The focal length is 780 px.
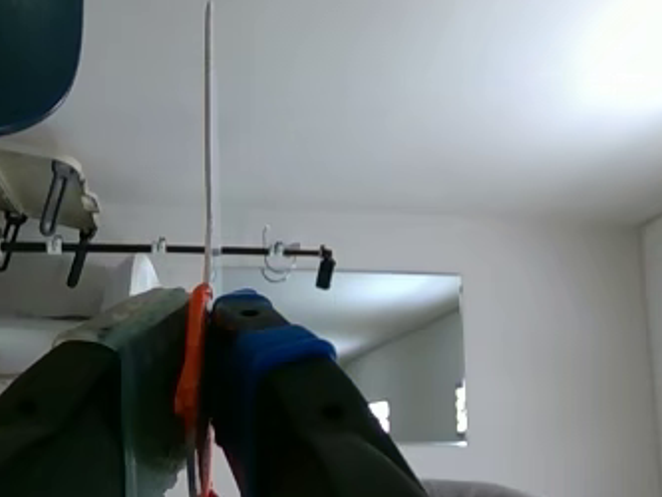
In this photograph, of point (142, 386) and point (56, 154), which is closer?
point (142, 386)

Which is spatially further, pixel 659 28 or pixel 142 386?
pixel 659 28

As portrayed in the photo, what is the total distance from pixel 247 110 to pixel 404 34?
496 mm

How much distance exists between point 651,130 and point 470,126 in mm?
473

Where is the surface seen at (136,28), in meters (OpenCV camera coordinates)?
(-0.410, -0.460, 1.632)

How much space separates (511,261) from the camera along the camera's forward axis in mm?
2737

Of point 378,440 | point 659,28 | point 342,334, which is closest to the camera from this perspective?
point 378,440

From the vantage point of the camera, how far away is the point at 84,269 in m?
2.409

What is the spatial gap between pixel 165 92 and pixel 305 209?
2.915 ft

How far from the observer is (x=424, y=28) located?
1.659 metres

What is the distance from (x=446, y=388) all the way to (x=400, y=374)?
0.368 m

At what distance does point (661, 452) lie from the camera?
102.57 inches

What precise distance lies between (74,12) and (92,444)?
1.758ft

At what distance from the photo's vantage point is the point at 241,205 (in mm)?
2636

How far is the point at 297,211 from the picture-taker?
270.2 centimetres

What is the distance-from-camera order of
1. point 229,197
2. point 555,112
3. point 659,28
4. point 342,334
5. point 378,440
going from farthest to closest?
point 342,334
point 229,197
point 555,112
point 659,28
point 378,440

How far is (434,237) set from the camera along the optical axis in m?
2.731

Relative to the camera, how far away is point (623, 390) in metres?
2.663

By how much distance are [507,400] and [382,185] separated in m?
0.836

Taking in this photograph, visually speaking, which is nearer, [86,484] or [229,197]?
[86,484]

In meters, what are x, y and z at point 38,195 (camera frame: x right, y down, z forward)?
(-0.869, -0.157, 2.268)

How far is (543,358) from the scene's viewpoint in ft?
8.747

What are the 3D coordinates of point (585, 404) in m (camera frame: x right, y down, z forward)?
(0.849, 0.525, 2.638)
